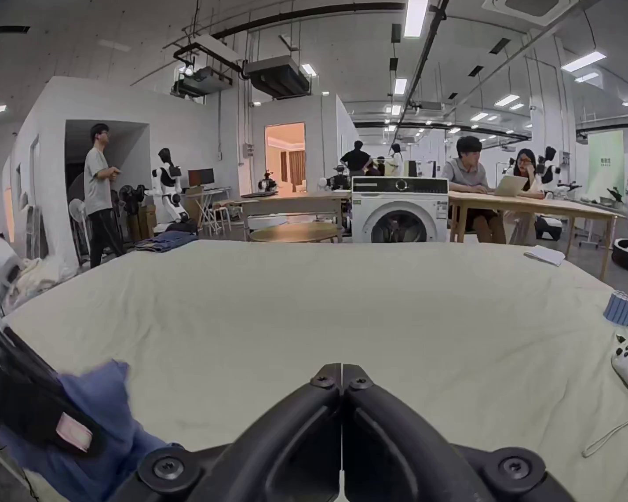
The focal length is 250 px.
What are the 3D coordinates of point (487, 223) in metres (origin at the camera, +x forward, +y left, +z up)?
(1.818, -1.501, 0.255)

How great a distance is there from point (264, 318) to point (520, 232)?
93.65 inches

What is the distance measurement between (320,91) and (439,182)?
787.9 centimetres

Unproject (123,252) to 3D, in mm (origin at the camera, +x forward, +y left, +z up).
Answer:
(3616, 3370, -7)

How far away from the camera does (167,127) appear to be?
445.9 cm

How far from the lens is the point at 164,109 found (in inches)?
168.45

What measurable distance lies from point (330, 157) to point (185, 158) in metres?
3.546

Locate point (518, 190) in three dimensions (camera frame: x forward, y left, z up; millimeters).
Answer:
(1490, -1594, 500)

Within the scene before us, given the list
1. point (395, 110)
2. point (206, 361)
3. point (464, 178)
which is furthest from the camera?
point (395, 110)

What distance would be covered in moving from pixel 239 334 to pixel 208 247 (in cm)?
76.5

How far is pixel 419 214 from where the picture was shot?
1383 millimetres

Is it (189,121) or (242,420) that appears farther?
(189,121)

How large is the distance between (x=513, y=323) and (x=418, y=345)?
218 mm

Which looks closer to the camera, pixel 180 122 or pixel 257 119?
pixel 180 122

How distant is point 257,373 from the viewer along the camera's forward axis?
1.095 feet

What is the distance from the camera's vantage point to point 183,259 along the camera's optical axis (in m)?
0.924

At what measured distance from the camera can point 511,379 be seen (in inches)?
9.77

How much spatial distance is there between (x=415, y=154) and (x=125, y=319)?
26.866 ft

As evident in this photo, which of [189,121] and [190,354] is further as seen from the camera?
[189,121]

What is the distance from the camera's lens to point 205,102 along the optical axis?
18.307 ft

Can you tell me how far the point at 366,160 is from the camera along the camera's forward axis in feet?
16.680

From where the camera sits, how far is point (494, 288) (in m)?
0.519

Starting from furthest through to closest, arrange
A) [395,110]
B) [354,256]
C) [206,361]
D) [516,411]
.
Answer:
[395,110], [354,256], [206,361], [516,411]
